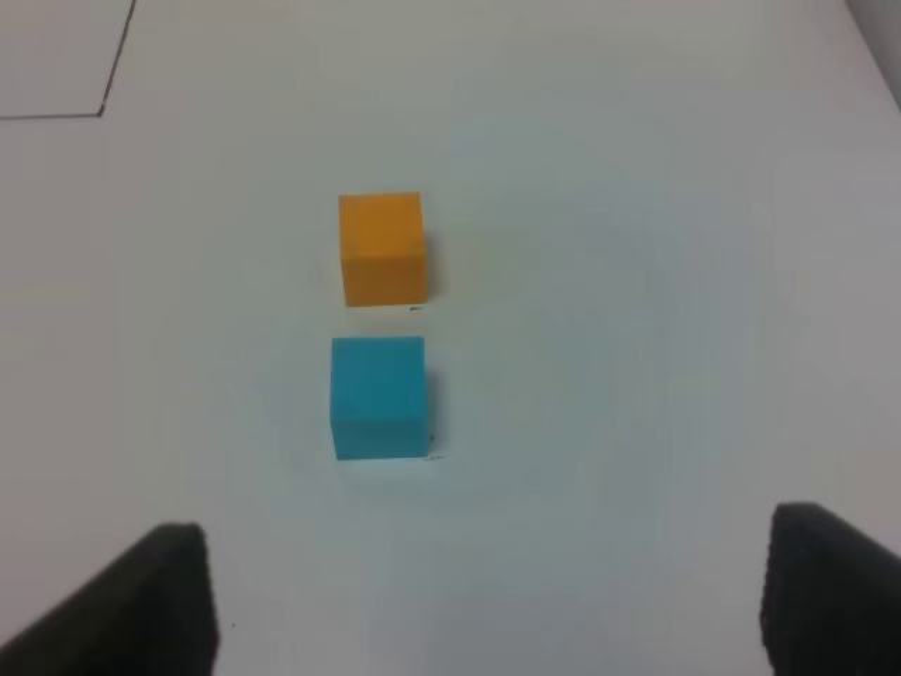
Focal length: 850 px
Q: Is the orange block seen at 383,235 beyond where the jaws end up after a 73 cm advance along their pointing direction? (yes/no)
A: no
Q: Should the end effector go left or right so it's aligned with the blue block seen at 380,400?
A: left
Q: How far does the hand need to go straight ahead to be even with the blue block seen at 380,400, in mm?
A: 223 mm
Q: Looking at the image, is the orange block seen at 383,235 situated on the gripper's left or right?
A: left
